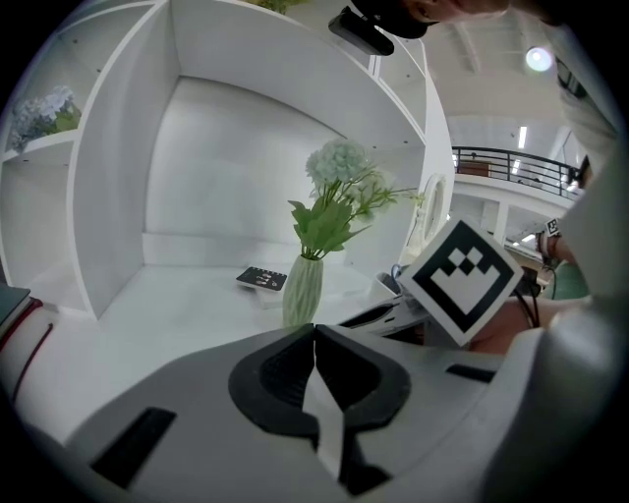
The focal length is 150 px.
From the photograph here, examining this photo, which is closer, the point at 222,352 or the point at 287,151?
the point at 222,352

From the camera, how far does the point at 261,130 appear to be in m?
0.33

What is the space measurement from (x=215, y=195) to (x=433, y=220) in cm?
174.9

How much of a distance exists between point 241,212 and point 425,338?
44.7cm

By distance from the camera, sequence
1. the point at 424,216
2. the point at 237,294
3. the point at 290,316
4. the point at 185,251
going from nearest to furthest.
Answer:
the point at 290,316 < the point at 237,294 < the point at 185,251 < the point at 424,216

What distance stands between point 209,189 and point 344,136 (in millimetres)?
484

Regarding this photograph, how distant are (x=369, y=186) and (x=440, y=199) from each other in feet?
5.18

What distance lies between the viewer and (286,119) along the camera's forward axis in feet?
1.16

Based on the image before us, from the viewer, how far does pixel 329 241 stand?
18.4 centimetres

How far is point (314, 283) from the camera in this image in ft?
0.66

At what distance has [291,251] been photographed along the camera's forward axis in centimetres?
49.6

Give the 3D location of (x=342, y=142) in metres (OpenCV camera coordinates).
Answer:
(0.025, -0.096, 0.112)

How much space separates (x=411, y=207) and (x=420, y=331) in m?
0.44

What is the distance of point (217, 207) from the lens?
1.141 feet

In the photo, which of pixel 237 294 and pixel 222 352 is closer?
pixel 222 352

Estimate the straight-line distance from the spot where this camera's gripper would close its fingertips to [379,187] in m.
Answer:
0.17

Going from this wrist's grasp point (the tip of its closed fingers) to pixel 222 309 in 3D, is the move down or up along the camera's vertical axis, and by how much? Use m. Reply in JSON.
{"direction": "down", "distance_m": 0.050}

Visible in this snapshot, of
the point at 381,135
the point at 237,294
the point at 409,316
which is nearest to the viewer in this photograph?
the point at 409,316

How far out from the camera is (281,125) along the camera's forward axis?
0.35 meters

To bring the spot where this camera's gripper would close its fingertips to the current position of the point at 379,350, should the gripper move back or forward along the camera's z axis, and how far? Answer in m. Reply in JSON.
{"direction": "back", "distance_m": 0.045}

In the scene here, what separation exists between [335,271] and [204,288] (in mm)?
399

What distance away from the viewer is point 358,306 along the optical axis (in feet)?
1.15

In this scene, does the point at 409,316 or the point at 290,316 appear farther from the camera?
the point at 290,316

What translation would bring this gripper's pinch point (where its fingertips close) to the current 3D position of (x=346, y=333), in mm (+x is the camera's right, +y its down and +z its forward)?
(13, 0, -21)

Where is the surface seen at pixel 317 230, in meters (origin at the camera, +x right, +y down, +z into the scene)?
(0.005, -0.026, 0.174)

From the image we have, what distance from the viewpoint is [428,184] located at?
37.70 inches

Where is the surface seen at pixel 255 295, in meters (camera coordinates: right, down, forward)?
(-0.125, 0.092, 0.298)
